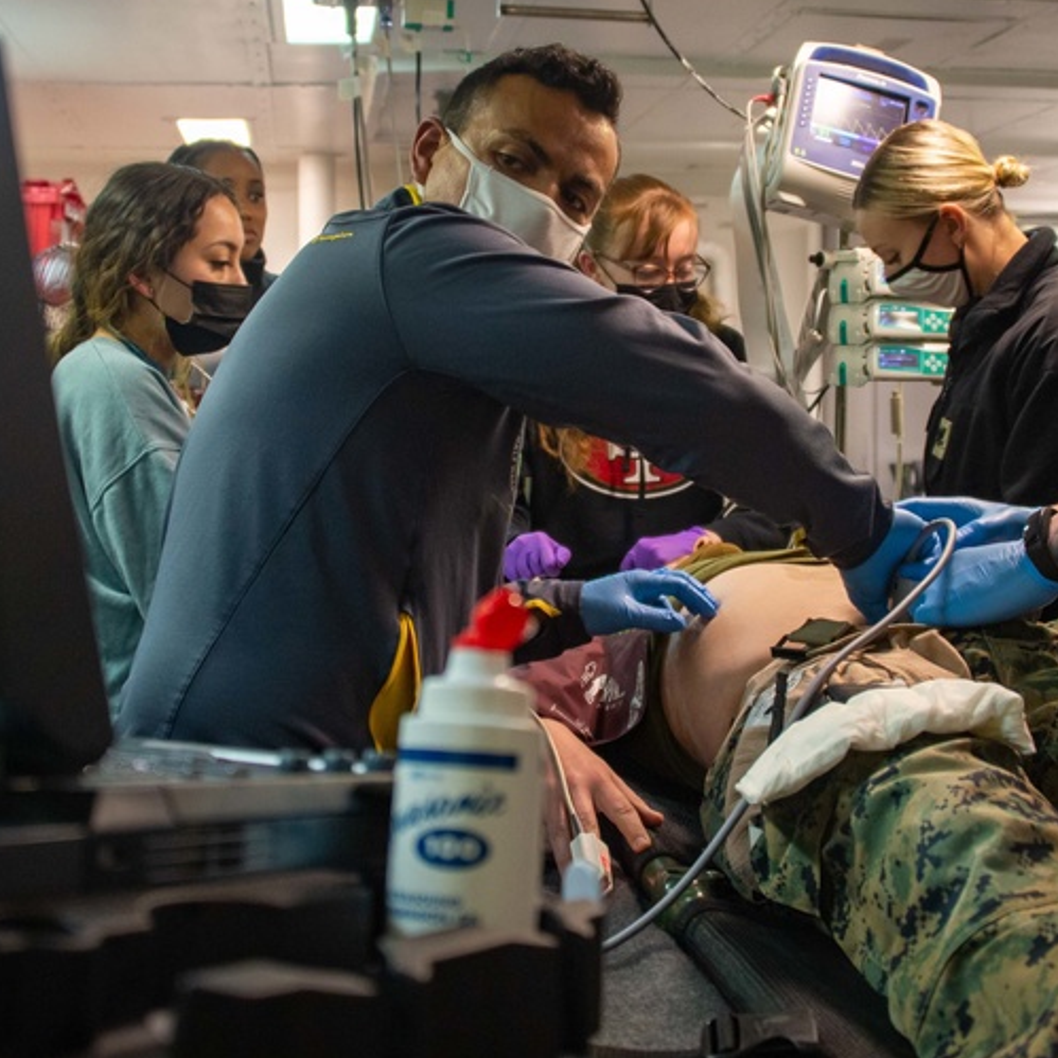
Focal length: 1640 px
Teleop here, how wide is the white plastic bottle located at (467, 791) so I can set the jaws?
About 0.06 meters.
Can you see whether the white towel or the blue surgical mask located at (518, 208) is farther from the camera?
The blue surgical mask.
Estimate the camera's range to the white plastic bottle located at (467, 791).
About 0.73 meters.
